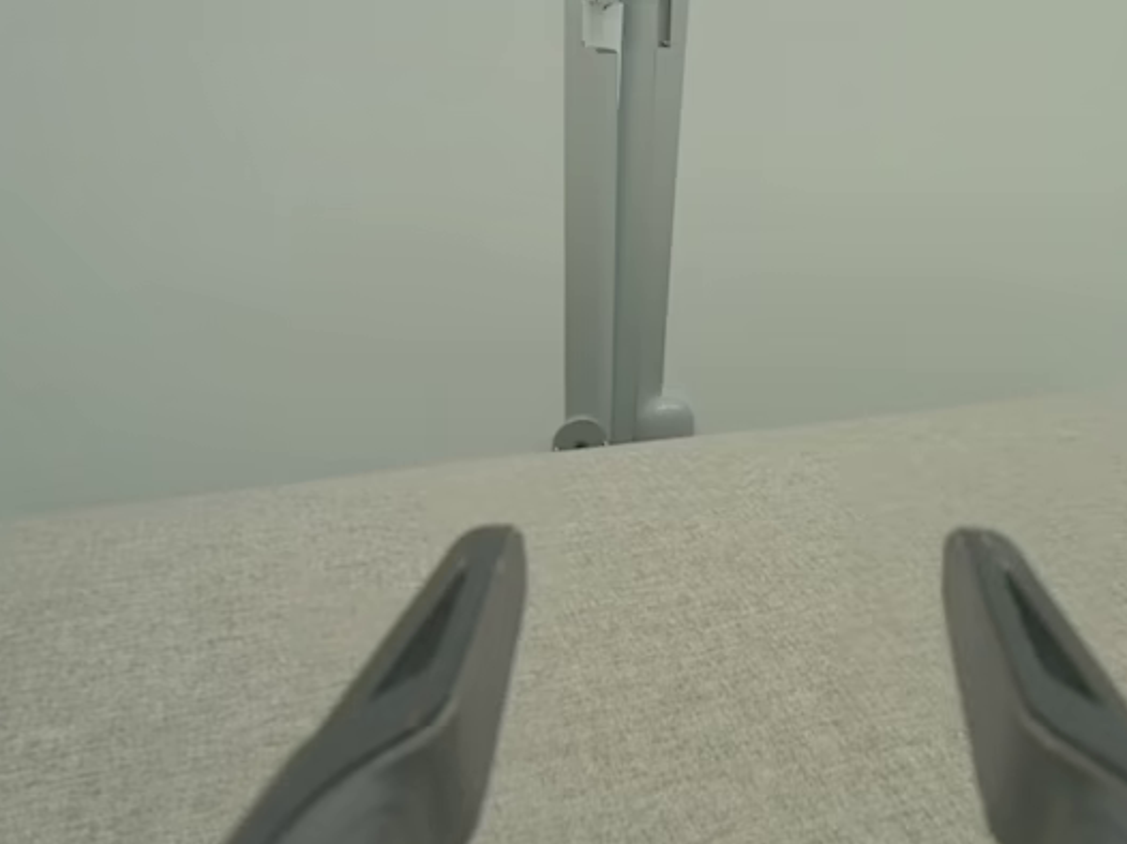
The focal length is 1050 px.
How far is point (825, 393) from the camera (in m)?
0.707
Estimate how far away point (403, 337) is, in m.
0.574
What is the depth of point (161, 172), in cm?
49.1
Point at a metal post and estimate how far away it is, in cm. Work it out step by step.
Position in the image: (596, 86)
Opposite edges: (564, 108), (680, 109)
Apparent size = sqrt((680 - 564)^2 + (109 - 108)^2) = 116 px
Physical size: about 6.5 cm
Depth = focal length * physical size / apparent size = 1050 * 6.5 / 116 = 58.8 cm
